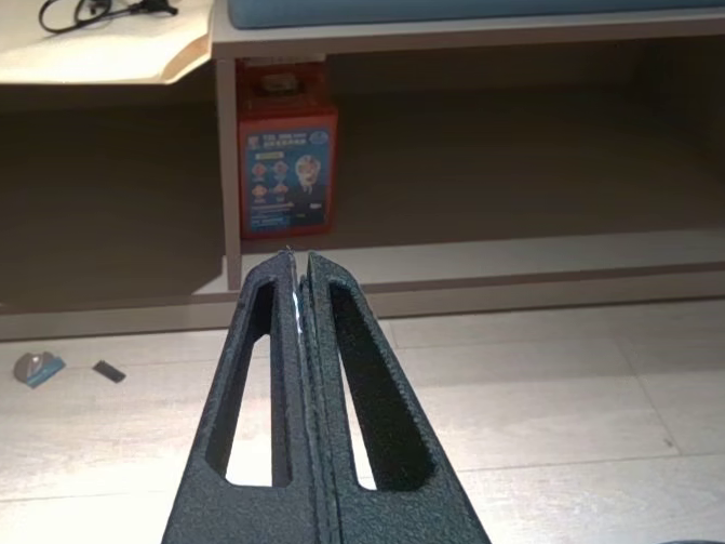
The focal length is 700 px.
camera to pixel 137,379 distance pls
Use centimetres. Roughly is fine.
89 cm
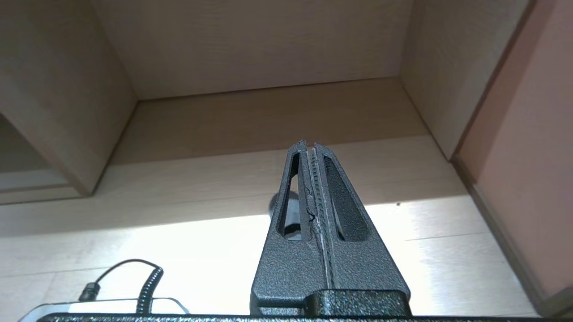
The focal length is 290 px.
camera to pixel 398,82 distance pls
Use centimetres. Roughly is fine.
123 cm
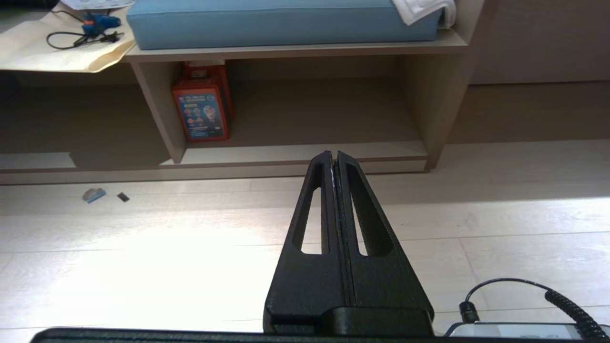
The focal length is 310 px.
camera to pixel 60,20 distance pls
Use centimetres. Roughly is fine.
82 cm
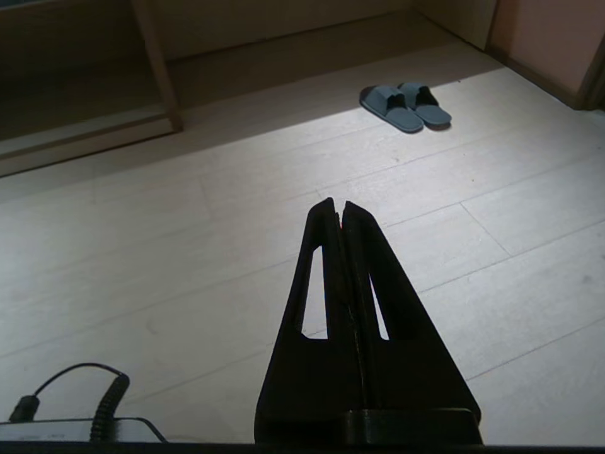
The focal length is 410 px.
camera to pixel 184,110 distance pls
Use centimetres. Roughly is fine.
140 cm
